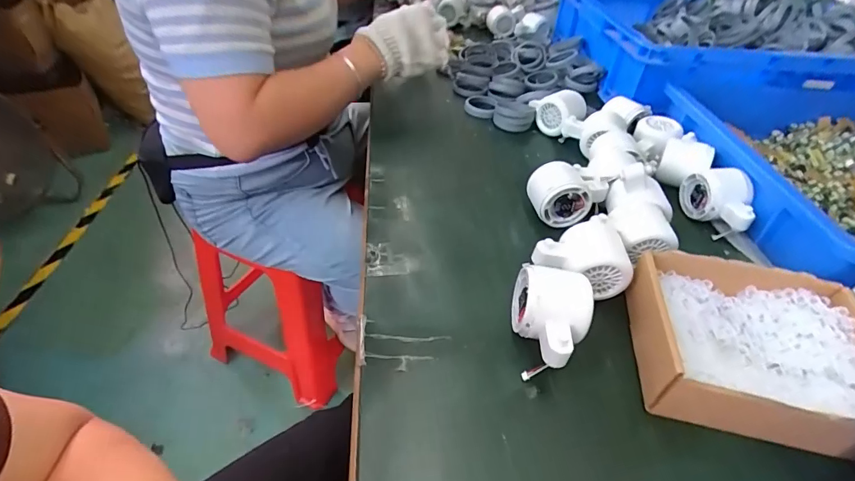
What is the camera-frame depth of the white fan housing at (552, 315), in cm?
34.8
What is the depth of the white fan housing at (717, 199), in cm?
49.5
